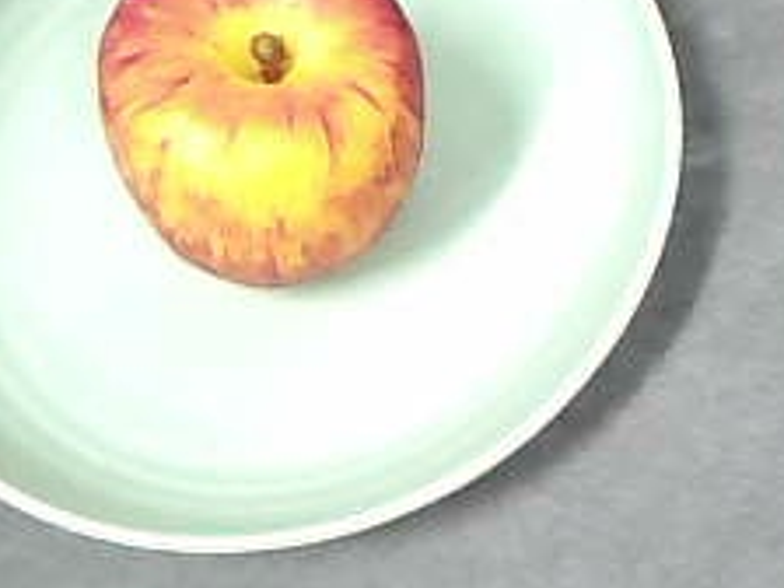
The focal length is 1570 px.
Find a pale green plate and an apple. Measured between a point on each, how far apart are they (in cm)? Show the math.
Pale green plate: at (141, 400), depth ≈ 36.9 cm
Apple: at (257, 50), depth ≈ 32.7 cm
Gap across the image ≈ 7.8 cm
Depth gap = 36.9 − 32.7 = 4.2 cm
Straight-line distance = √(gap across the image² + depth gap²) = √(7.8² + 4.2²) = 8.9 cm
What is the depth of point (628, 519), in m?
0.353
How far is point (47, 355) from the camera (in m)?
0.374
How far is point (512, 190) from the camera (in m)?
0.385
